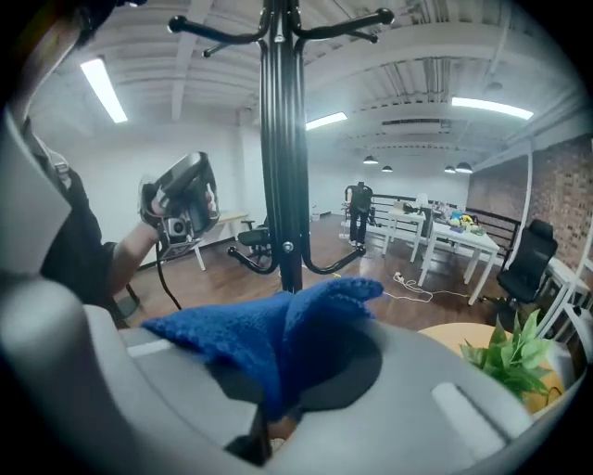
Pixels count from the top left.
1. How far into the scene is point (x=390, y=127), counting from the camera?
267 cm
2. Of point (x=393, y=308) and point (x=378, y=257), which lies nearer to the camera?
Point (x=393, y=308)
3. How far away from the viewer does point (x=242, y=134) sit?
269 cm
4. Estimate depth: point (x=247, y=179).
315 cm
5. Estimate, in the real 3D scene, the distance from point (x=390, y=127) to point (x=247, y=179).
387 cm
6. Report the depth value at point (x=329, y=105).
244 cm
7. Could you tell me how far apart point (x=242, y=134) and point (x=246, y=173) really are?
93 cm
